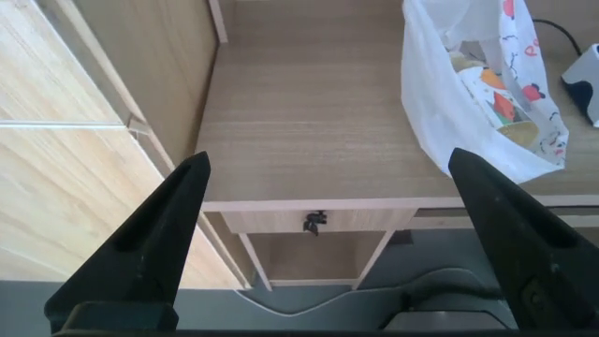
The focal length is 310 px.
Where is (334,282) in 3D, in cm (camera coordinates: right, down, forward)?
(11.6, 33.5, 97.2)

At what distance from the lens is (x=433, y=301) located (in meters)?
1.004

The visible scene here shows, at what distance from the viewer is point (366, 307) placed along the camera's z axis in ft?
3.267

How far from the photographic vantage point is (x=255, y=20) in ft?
2.005

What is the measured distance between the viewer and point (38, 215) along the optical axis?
52.1 centimetres

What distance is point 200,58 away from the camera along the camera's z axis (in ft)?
1.625

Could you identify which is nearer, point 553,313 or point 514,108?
point 553,313

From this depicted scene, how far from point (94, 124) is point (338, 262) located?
785 mm

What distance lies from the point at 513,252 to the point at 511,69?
1.530 feet

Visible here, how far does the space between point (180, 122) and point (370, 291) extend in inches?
33.50

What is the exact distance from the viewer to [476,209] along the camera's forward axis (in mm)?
110

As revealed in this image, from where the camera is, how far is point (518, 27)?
445mm

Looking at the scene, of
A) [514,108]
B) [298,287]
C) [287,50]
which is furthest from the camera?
[298,287]

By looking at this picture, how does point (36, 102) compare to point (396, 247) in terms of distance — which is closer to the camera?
point (36, 102)

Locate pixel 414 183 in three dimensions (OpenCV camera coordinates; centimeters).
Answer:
(15.3, 1.1, 40.7)

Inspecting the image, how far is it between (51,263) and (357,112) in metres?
0.841

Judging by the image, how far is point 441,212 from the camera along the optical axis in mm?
488

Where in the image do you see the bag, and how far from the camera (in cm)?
[449,103], 35.0 cm
